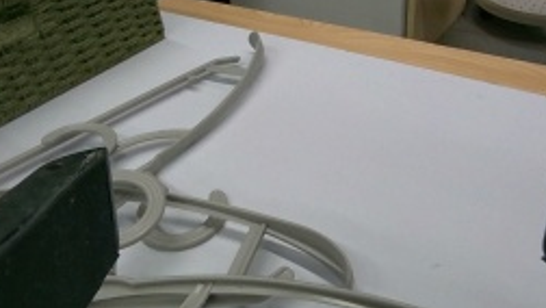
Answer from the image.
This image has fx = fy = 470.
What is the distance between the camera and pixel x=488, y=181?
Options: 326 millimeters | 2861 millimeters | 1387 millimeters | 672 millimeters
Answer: 326 millimeters
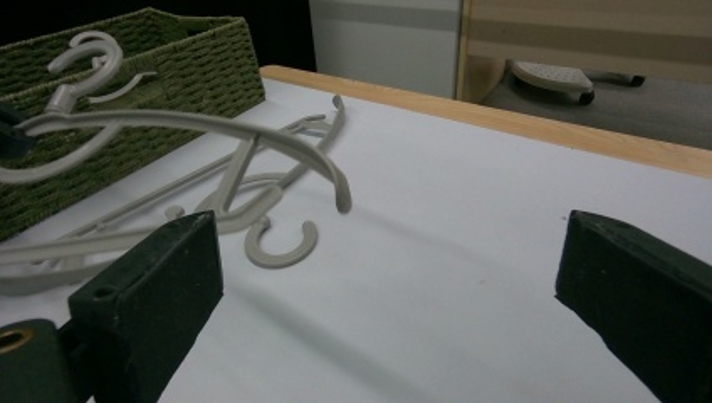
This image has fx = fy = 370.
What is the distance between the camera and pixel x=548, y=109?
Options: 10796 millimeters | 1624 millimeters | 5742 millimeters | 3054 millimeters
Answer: 1624 millimeters
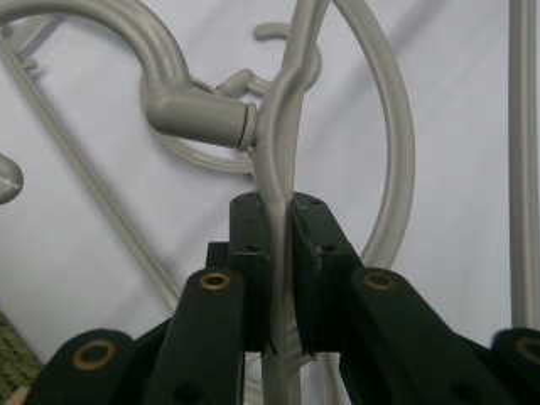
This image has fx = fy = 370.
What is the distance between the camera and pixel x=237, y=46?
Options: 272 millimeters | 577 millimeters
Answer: 272 millimeters
